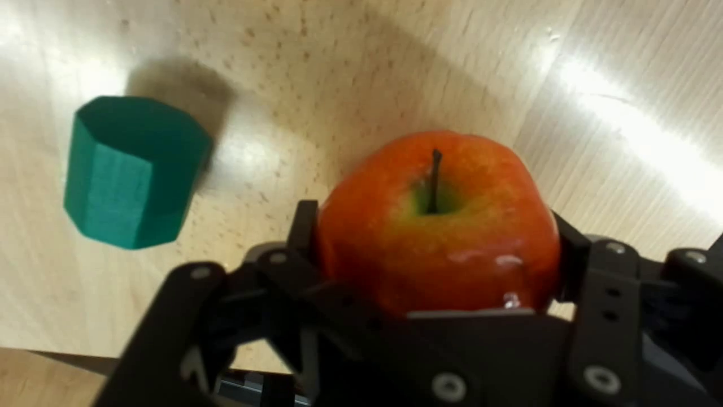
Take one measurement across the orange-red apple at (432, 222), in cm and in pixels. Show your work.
Real span ≈ 7.2 cm
Edges: (317, 226), (553, 219)
Span in the image = sqrt((553 - 317)^2 + (226 - 219)^2) = 236 px
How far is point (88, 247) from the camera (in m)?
0.203
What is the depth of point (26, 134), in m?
0.173
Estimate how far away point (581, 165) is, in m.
0.190
